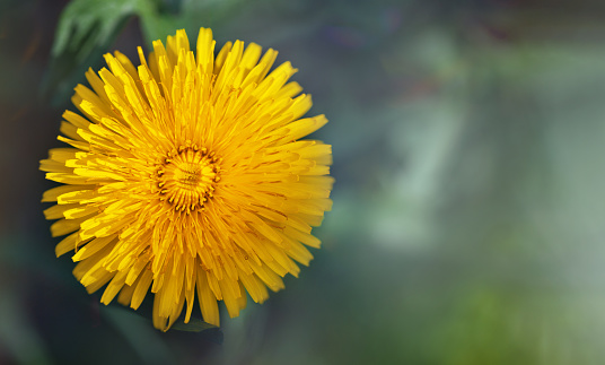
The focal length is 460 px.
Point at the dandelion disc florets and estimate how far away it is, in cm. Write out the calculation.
Location: (187, 177)
Endpoints: (77, 277), (296, 83)
Apparent span = √((296 - 77)² + (277 - 83)²) = 293 px
Real span ≈ 4.0 cm
Distance from the camera = focal length × real span / apparent span = 460 × 4.0 / 293 = 6.3 cm
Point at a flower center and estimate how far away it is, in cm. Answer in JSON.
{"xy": [187, 177], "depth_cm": 6.2}
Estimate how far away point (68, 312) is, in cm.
7.1
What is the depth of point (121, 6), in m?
0.071
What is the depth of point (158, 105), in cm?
6.1
